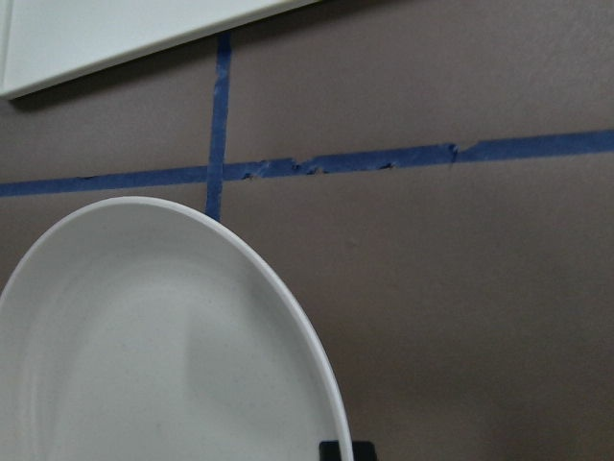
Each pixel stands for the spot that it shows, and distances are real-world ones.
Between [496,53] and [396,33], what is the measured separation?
1.96 inches

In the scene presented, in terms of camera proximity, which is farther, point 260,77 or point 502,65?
point 260,77

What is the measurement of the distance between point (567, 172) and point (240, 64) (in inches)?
7.01

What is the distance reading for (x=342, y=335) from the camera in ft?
0.674

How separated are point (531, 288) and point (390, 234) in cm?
6.3

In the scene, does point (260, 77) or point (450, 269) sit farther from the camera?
point (260, 77)

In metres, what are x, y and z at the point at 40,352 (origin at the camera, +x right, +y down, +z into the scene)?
(-0.137, 0.064, 0.227)

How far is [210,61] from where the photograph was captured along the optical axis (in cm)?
26.4

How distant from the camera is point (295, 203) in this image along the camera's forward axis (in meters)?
0.227

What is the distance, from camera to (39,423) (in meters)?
0.226

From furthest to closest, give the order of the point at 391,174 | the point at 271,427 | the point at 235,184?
the point at 235,184
the point at 391,174
the point at 271,427

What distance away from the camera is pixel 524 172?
191 millimetres

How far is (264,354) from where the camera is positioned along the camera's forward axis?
7.47 inches

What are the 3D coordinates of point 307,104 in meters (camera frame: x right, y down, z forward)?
(0.000, -0.066, 0.235)

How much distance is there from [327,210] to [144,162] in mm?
123

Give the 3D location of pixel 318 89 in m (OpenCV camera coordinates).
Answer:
(0.006, -0.073, 0.234)

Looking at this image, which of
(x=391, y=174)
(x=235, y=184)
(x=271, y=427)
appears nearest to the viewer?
(x=271, y=427)

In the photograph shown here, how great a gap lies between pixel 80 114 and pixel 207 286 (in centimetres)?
17.6

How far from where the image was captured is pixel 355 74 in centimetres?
22.8

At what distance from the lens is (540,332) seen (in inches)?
7.00

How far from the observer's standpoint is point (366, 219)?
0.695ft

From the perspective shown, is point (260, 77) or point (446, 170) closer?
point (446, 170)

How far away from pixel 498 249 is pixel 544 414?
67 millimetres
